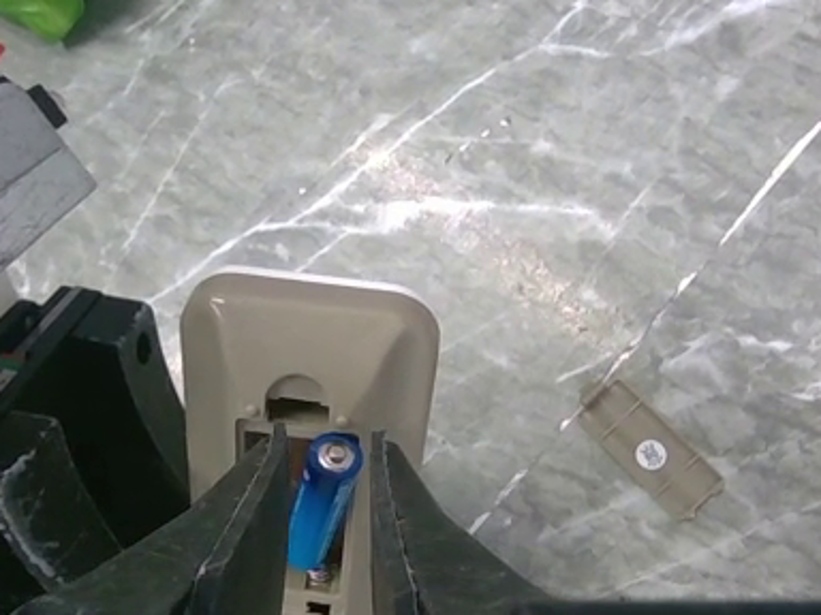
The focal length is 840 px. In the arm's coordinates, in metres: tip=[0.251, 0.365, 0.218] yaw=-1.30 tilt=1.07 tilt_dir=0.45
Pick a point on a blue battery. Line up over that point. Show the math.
Blue battery: pixel (323, 494)
Going straight down, the gripper lands at: (345, 460)
Gap right in the picture ≈ -0.006 m
Gap up in the picture ≈ -0.007 m
Picture right, in the arm's axes = (cos(yaw), sin(yaw)) = (cos(-1.30), sin(-1.30)) = (0.267, -0.964)
Picture up, in the arm's axes = (-sin(yaw), cos(yaw)) = (0.964, 0.267)
Move = gap right × picture right + gap up × picture up = -0.006 × (0.267, -0.964) + (-0.007) × (0.964, 0.267) = (-0.008, 0.004) m
Goal = tip + move = (0.251, 0.365) + (-0.008, 0.004) = (0.243, 0.369) m
Length of the move = √((-0.008)² + 0.004²) = 0.009 m
Lined up already (within 0.02 m)? 0.009 < 0.02, so yes
